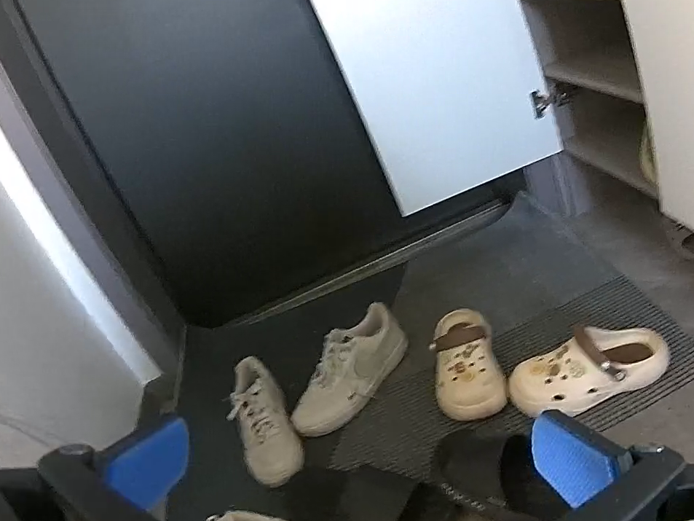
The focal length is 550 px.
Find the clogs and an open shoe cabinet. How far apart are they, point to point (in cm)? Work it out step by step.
Clogs: at (467, 373), depth ≈ 82.2 cm
Open shoe cabinet: at (592, 79), depth ≈ 83.4 cm
Gap in the image plane ≈ 55.0 cm
Depth gap = 83.4 - 82.2 = 1.2 cm
Total distance = √(gap in the image plane² + depth gap²) = √(55.0² + 1.2²) = 55.0 cm
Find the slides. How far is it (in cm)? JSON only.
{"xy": [467, 485], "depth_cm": 69.0}
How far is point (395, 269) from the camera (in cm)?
128.1
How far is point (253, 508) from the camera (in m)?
0.859
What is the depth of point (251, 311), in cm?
138.6
